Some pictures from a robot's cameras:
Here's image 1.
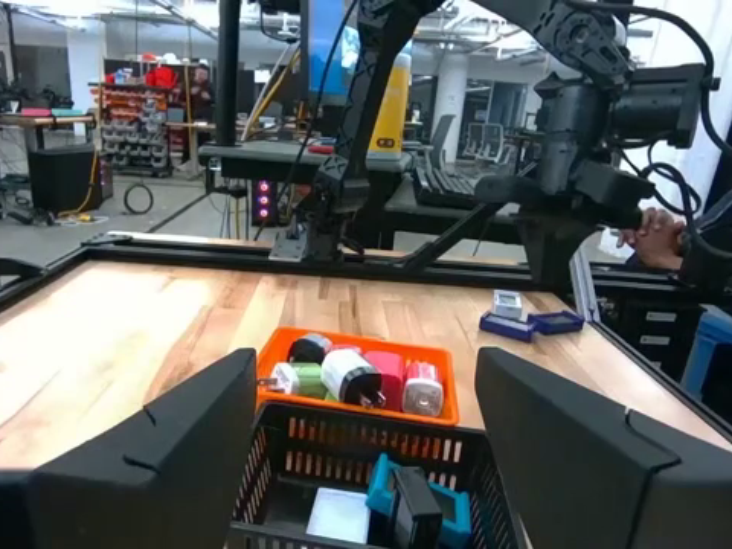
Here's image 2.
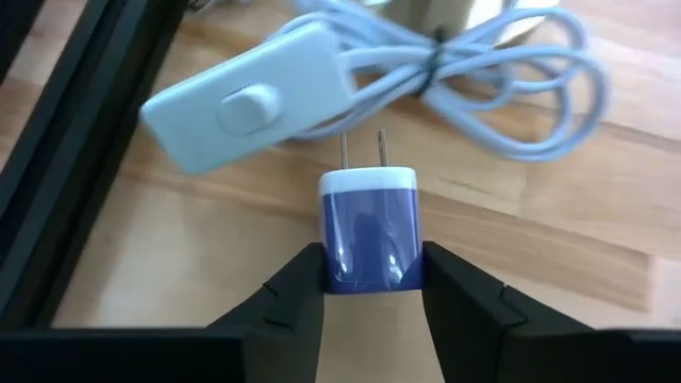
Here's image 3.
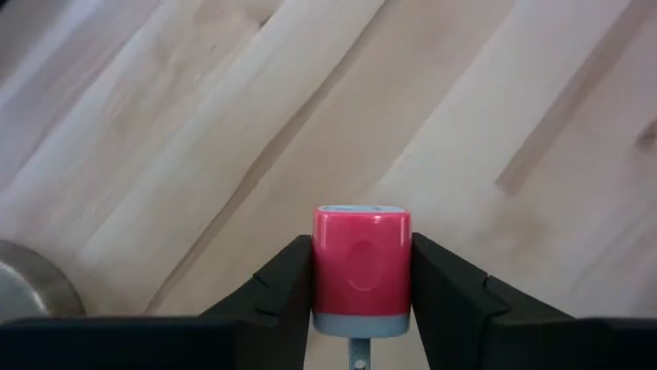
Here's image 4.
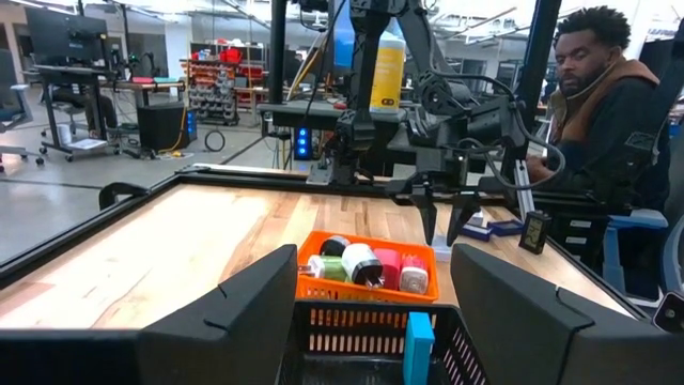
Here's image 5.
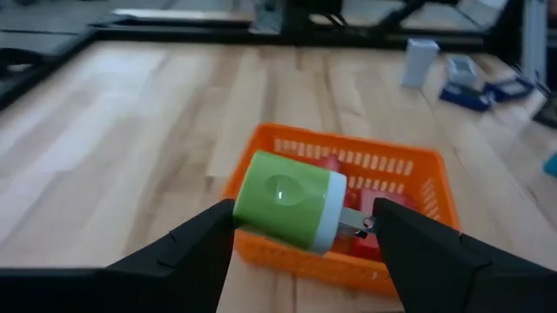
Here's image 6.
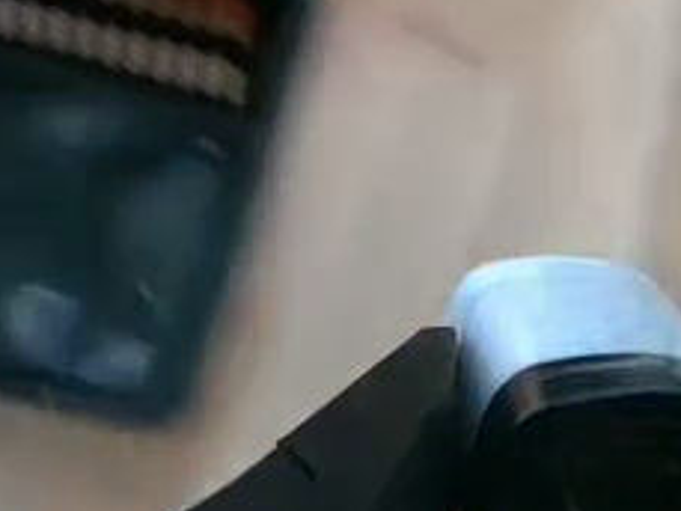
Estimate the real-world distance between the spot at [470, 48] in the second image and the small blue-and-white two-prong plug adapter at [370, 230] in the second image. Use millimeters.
~69 mm
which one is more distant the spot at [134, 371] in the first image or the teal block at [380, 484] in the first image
That's the spot at [134, 371] in the first image.
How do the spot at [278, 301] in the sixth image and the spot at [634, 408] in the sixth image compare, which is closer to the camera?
Closer: the spot at [634, 408] in the sixth image
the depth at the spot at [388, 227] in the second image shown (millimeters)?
I'd say 94 mm.
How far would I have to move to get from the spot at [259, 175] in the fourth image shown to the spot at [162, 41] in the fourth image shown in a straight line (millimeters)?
Roughly 4220 mm.
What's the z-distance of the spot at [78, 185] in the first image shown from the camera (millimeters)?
3696 mm, roughly.
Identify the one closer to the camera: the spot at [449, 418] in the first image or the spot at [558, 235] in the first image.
The spot at [449, 418] in the first image is nearer the lens.
